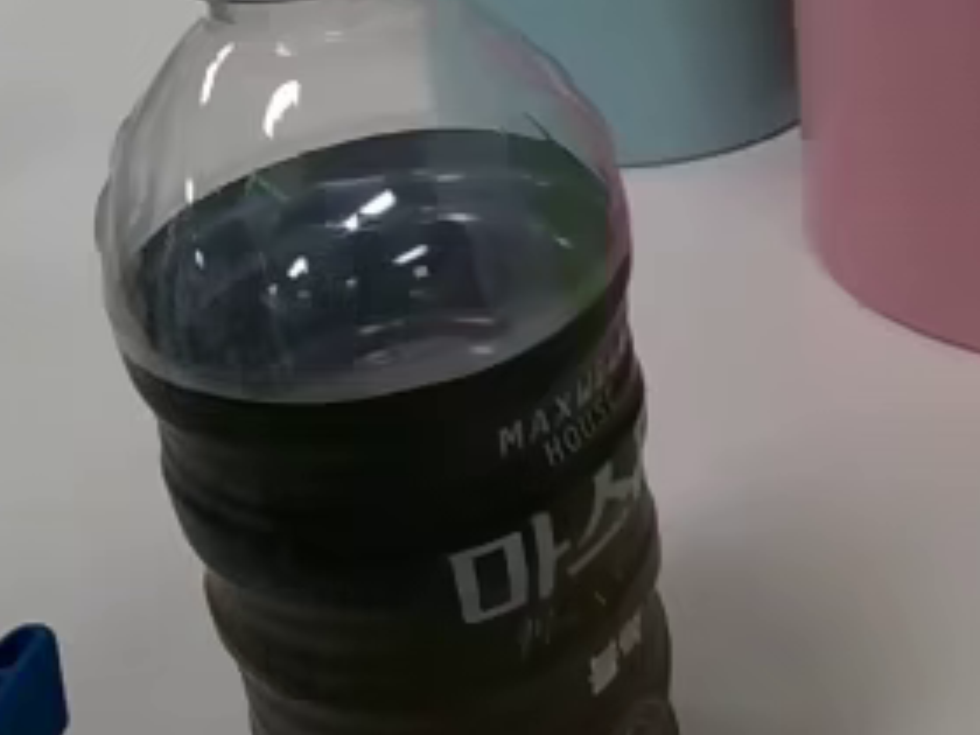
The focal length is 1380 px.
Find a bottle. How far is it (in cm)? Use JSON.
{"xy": [369, 295], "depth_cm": 15.5}
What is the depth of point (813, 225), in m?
0.39
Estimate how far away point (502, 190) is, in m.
0.16
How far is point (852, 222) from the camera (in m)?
0.36
